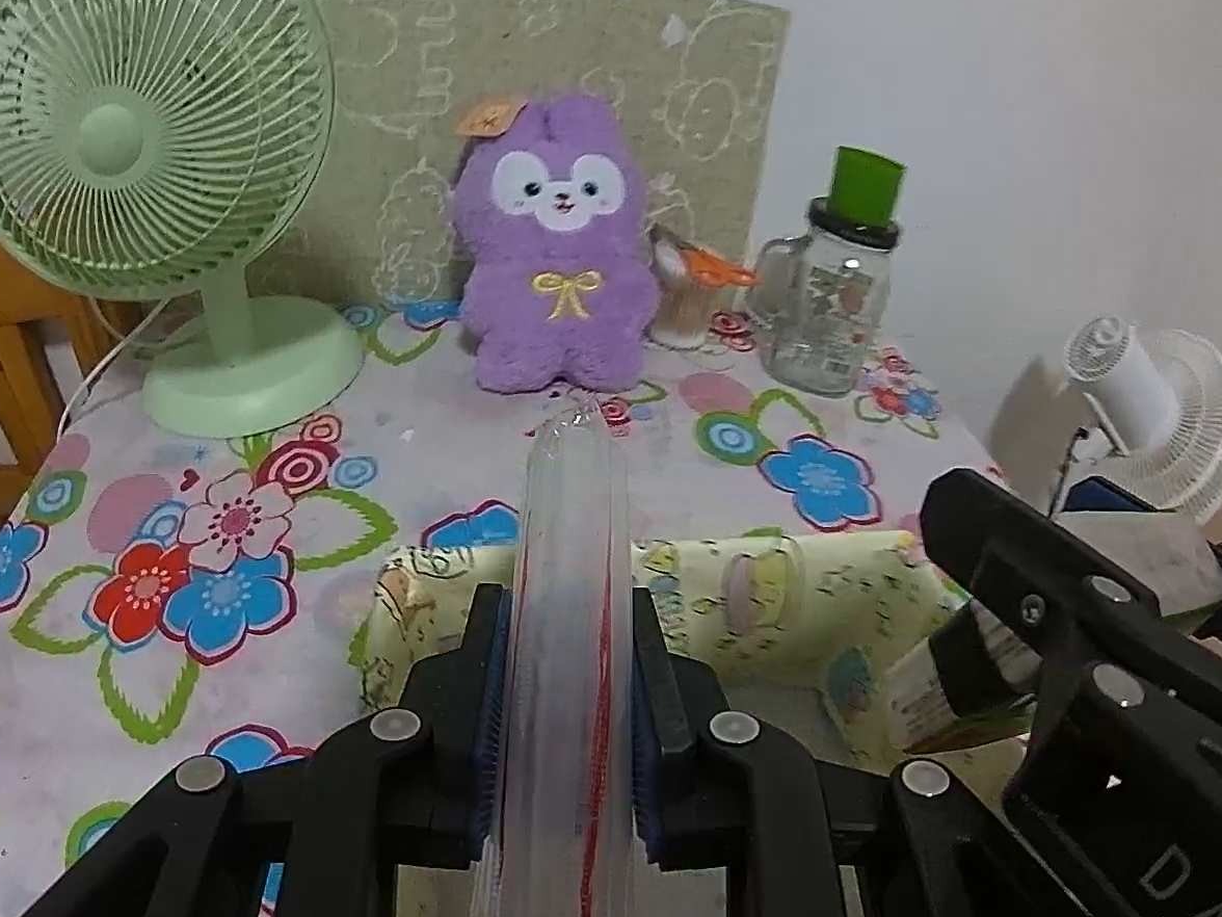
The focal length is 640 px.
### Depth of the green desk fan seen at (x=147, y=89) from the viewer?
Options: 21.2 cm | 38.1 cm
21.2 cm

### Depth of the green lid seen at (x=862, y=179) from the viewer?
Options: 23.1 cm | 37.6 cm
37.6 cm

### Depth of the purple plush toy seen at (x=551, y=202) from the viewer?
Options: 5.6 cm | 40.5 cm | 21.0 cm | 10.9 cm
40.5 cm

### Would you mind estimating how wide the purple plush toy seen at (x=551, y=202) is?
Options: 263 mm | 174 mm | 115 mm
115 mm

